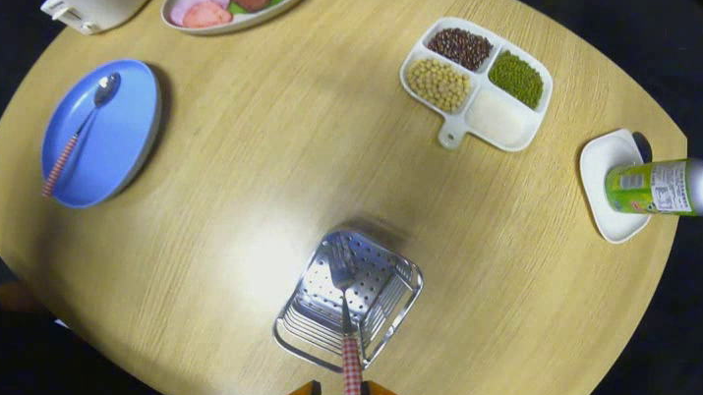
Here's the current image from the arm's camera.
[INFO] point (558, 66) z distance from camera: 295 millimetres.
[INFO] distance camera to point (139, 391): 307 millimetres.
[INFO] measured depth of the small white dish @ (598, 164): 280 millimetres.
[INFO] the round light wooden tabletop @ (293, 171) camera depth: 300 millimetres.
